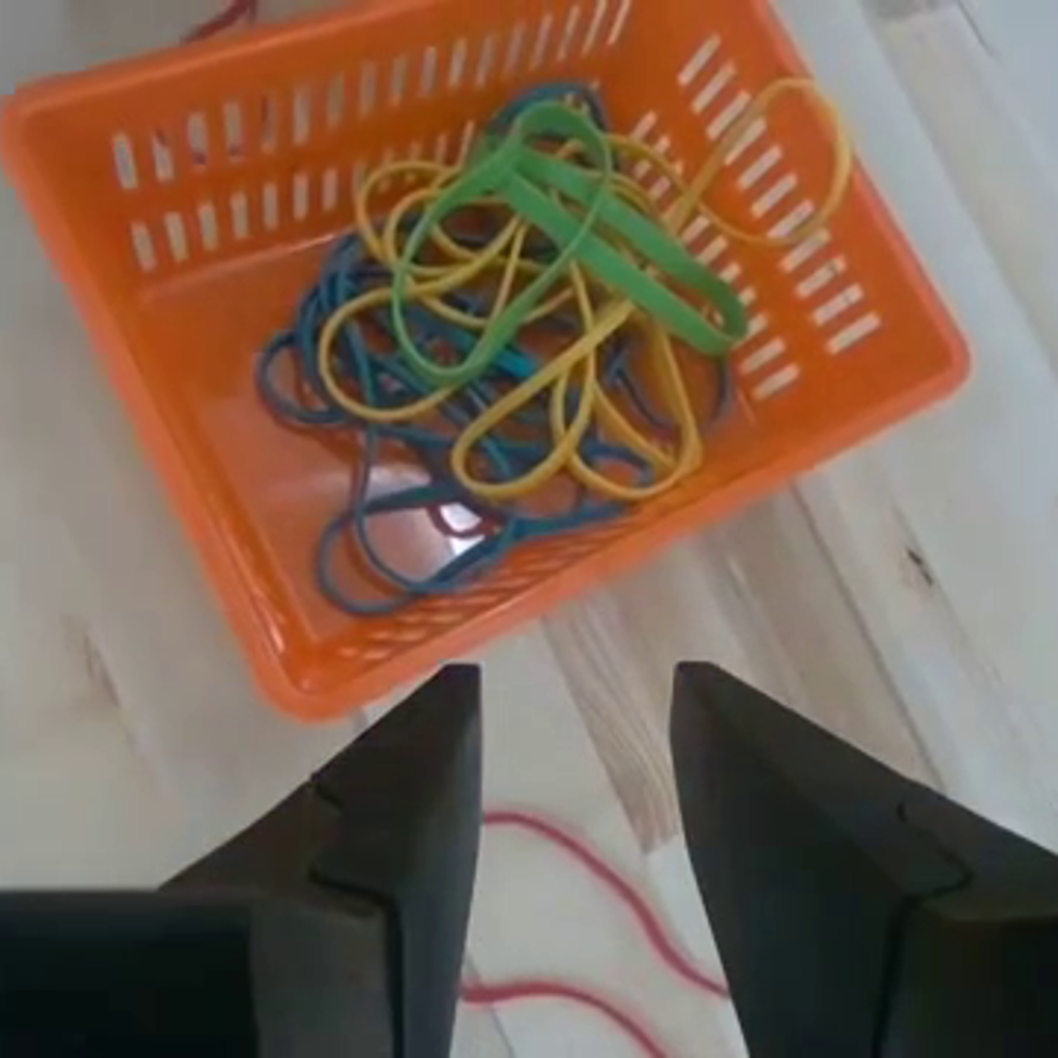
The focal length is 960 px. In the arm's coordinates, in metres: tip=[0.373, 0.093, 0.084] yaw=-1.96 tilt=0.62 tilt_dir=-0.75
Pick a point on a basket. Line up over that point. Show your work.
Basket: pixel (195, 151)
Going straight down, the gripper lands at: (422, 718)
Gap right in the image ≈ -0.053 m
Gap up in the image ≈ 0.107 m
Image right, in the arm's axes = (cos(yaw), sin(yaw)) = (cos(-1.96), sin(-1.96)) = (-0.379, -0.925)
Image up, in the arm's axes = (-sin(yaw), cos(yaw)) = (0.925, -0.379)
Move = gap right · image right + gap up · image up = -0.053 · (-0.379, -0.925) + 0.107 · (0.925, -0.379) = (0.119, 0.008) m
New position = tip + move = (0.373, 0.093) + (0.119, 0.008) = (0.492, 0.101) m
Length of the move = √(0.119² + 0.008²) = 0.119 m
Lined up to begin with (within 0.02 m)? 0.119 ≥ 0.02, so no
